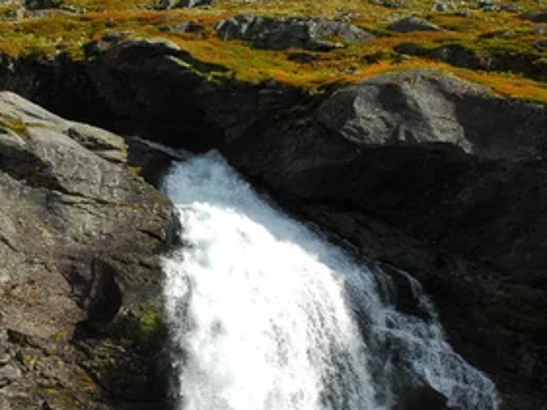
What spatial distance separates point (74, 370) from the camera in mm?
33009

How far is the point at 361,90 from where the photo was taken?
44.9 m

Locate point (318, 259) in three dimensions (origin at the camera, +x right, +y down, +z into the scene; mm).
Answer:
(2502, 3176, 42514)

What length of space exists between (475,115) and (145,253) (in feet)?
66.8

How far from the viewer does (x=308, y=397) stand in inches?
1423

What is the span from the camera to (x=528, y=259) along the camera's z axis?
41703 mm

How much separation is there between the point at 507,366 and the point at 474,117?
13.9 meters

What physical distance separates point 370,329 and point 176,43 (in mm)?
26841

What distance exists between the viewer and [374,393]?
123ft

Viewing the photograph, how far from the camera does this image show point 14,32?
231ft

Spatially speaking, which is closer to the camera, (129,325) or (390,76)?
(129,325)

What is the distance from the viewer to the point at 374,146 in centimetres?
4326

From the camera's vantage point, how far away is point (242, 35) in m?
64.6

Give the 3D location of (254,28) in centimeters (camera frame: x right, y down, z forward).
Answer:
(-185, -1577, 6443)

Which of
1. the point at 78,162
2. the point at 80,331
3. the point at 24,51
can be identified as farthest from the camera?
the point at 24,51

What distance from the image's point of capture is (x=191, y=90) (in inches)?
2042

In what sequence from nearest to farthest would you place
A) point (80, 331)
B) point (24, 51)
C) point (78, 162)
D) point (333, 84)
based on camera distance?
1. point (80, 331)
2. point (78, 162)
3. point (333, 84)
4. point (24, 51)

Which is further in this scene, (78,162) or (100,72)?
(100,72)

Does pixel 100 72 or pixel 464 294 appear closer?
pixel 464 294

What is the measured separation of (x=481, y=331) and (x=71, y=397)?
74.4 feet

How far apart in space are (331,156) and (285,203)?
4.66m

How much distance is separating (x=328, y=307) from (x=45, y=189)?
1669 centimetres

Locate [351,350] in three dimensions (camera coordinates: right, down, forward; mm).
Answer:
(3973, 7656, 38473)
